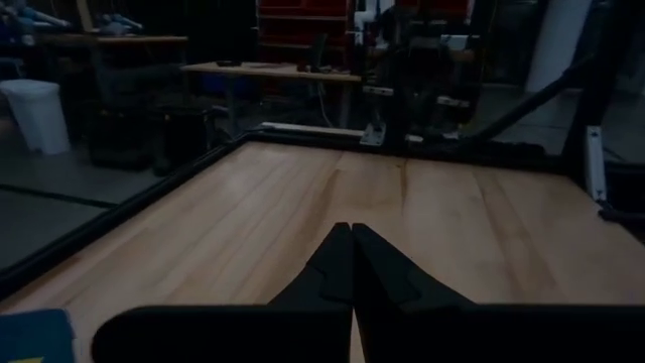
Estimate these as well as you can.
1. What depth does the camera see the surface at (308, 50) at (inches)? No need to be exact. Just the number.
138
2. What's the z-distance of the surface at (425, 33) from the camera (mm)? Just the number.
541
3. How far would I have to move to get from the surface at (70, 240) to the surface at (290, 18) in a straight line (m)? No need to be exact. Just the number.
3.56
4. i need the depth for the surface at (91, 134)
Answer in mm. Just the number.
2713
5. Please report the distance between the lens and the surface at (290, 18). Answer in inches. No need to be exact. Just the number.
136
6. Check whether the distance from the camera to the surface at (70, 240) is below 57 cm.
yes
